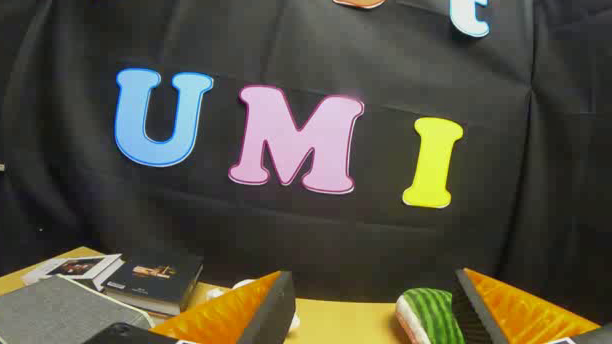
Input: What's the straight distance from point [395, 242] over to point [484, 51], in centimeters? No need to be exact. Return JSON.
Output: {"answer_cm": 81}
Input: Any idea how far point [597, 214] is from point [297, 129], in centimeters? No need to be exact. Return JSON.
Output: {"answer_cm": 92}
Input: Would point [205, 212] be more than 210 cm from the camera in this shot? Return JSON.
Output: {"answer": false}
